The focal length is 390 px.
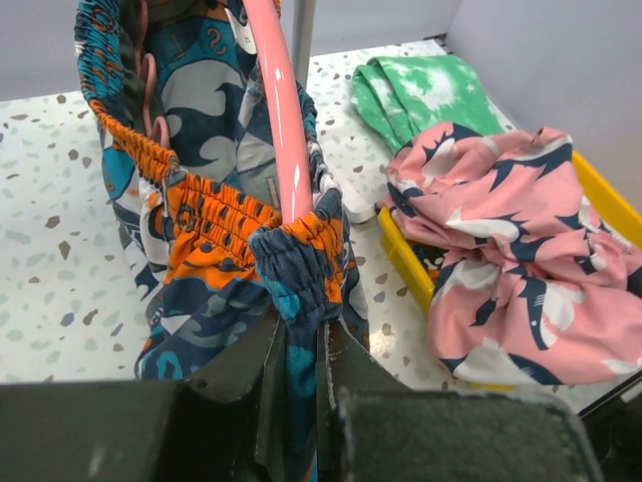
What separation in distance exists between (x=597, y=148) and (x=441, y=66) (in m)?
0.30

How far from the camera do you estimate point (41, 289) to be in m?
0.43

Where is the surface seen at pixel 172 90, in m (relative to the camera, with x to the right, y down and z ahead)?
(-0.096, -0.095, 0.240)

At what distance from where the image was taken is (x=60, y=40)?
565 millimetres

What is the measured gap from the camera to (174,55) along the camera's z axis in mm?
237

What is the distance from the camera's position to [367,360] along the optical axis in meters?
0.09

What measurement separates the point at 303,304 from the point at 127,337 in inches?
15.08

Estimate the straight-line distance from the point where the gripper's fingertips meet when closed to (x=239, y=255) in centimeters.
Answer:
3.3

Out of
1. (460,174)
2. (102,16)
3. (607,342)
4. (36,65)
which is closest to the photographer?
(102,16)

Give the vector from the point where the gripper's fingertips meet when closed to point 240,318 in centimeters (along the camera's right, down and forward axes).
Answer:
(-2.5, 0.4, 0.3)

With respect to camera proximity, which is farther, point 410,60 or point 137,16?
point 410,60

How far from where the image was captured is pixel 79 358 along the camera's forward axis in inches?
15.78

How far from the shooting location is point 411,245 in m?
0.48

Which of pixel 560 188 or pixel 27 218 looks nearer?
pixel 560 188

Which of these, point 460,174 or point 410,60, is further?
point 410,60

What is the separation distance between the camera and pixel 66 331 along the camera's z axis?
1.355ft

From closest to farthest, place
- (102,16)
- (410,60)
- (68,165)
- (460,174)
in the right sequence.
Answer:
(102,16) < (460,174) < (68,165) < (410,60)

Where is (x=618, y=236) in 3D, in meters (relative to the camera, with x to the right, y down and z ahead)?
(0.355, -0.009, 0.471)

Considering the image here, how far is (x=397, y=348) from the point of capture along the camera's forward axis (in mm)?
462

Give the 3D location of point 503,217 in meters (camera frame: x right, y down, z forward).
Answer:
(0.179, -0.027, 0.397)

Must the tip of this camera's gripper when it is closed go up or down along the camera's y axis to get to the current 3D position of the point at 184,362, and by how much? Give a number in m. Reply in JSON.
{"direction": "down", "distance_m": 0.023}

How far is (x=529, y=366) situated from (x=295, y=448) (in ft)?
1.03

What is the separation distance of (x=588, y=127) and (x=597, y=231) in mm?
321

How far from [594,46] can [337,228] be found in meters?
0.73

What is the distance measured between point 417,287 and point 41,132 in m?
0.56

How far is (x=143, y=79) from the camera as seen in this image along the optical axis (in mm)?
231

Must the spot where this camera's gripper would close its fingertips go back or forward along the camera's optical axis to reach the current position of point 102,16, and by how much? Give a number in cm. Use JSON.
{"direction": "forward", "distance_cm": 5.8}
